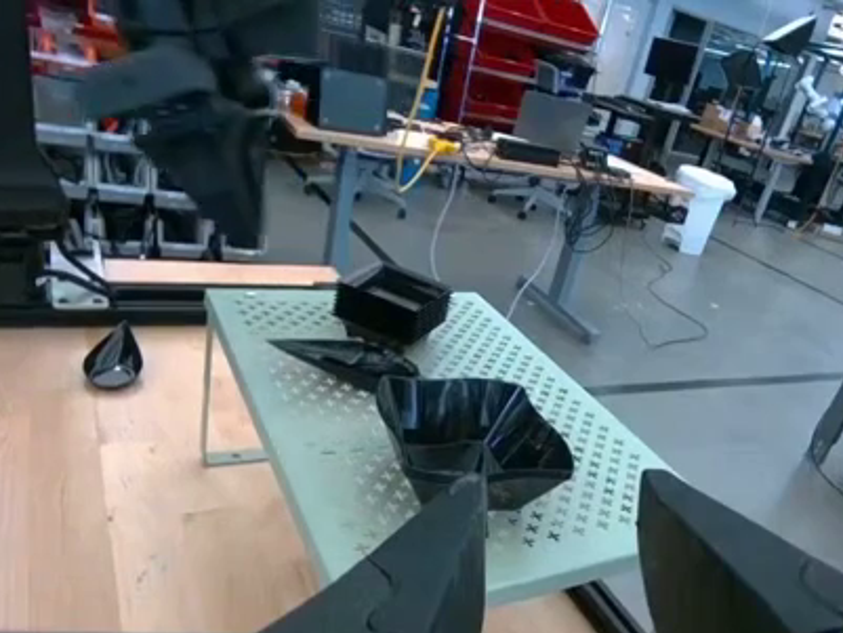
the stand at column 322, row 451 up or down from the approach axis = down
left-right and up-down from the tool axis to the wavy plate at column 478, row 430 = 18 millimeters to the left and 104 millimeters down
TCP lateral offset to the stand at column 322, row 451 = 99 millimeters to the left
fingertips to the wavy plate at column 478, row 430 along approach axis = 256 millimeters
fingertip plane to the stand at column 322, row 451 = 229 millimeters
